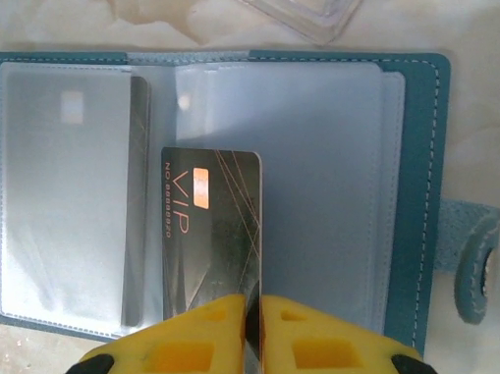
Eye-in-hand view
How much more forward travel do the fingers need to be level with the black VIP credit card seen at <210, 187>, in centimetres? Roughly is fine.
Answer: 2 centimetres.
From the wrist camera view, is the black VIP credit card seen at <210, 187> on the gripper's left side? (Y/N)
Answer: Y.
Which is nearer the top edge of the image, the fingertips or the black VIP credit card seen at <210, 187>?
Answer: The black VIP credit card seen at <210, 187>.
